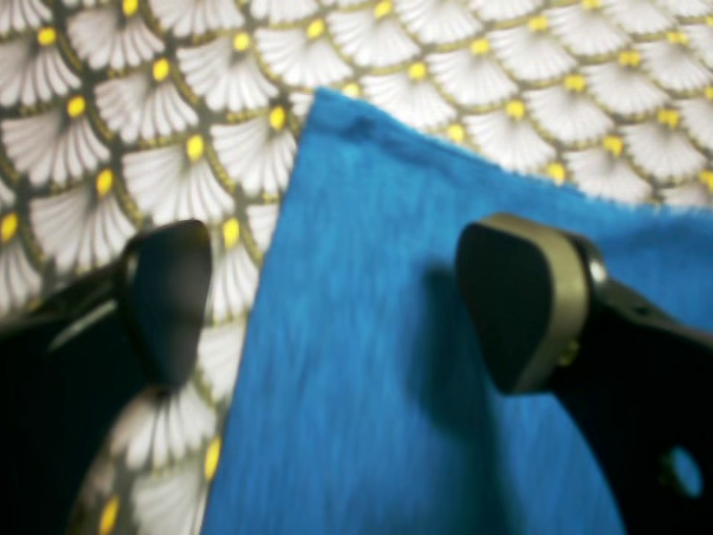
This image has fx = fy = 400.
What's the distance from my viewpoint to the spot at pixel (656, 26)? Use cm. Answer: 16.8 cm from the camera.
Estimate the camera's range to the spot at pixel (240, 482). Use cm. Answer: It's roughly 10.8 cm from the lens.
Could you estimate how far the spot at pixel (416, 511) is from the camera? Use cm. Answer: About 11.2 cm.
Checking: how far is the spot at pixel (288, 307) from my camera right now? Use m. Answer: About 0.120 m from the camera.
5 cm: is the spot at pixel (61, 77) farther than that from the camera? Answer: Yes.
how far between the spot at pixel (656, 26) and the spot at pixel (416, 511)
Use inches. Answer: Straight line: 8.1 in.
